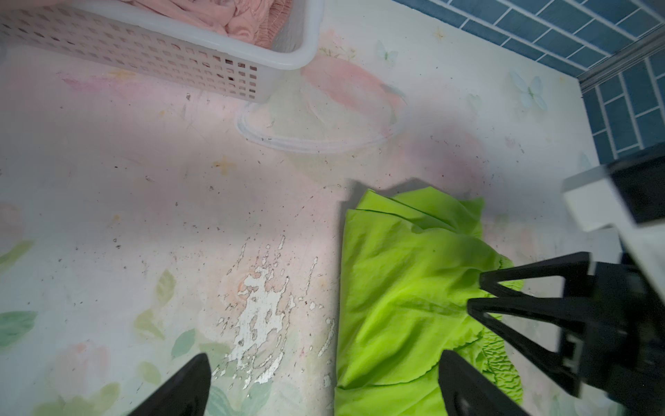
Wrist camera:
1. Straight-line distance, the surface at (130, 13) to the surface at (537, 14)? In cm, please. Leave out the unit.
69.5
2. The surface at (130, 13) and the surface at (333, 225): which one is nearer to the camera?
surface at (130, 13)
3. Which is farther from the spot the photo was taken from, the surface at (537, 14) or the surface at (342, 376)?
surface at (537, 14)
4. The surface at (56, 252) and the surface at (496, 189): which of them is farther from the lens?
surface at (496, 189)
5. Taking 60 centimeters as the threshold, is the surface at (487, 368) beyond it from the camera?
No
6. Tell me the distance between the surface at (56, 252) and the surface at (342, 376). In cm, please. Leave out the unit.
28.2
